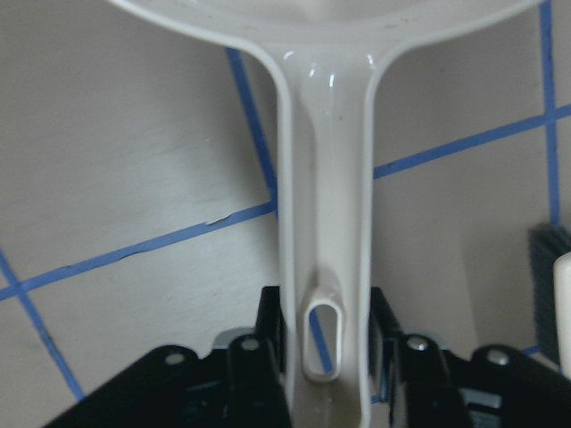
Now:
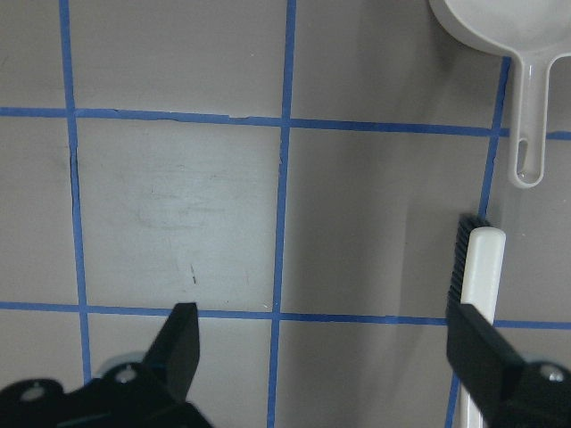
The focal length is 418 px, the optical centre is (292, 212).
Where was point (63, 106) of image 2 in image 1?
[6, 285]
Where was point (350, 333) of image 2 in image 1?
hidden
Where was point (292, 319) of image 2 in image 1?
hidden
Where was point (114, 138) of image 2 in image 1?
[80, 297]
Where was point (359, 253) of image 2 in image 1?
[419, 314]
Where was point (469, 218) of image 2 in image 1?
[540, 231]
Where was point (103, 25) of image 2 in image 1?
[2, 176]
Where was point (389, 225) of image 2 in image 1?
[445, 272]
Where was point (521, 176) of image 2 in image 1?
out of view
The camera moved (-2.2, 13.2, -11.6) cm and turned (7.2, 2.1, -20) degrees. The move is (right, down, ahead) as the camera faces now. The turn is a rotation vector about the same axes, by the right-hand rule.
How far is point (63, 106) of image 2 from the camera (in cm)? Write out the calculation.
Match in image 1: (6, 285)
Lens distortion: small
With the camera's turn undone = (6, 285) rotated by (-7.2, -2.1, 20) degrees = (-39, 231)
Disparity in y = 231 - 106 = 125 px
Pixels from centre = 231 - 212 = 19 px
Depth = (focal length × move down - pixels from centre × move ahead) / disparity = (418 × 13.2 - 19 × (-11.6)) / 125 = (5517.6 - (-220.4)) / 125 = 5738 / 125 = 45.9 cm
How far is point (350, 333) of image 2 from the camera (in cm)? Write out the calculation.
Match in image 1: hidden, so can't triangulate
Depth by eye ≈ 52.9 cm
